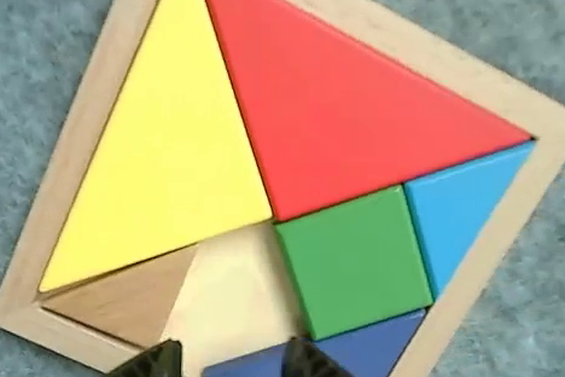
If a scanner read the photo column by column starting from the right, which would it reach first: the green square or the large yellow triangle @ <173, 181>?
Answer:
The green square.
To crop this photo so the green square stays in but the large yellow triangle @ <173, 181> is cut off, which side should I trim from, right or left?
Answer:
Left.
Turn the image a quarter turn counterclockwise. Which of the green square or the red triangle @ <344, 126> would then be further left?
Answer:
The red triangle.
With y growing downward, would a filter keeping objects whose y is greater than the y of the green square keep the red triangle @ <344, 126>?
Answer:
No.
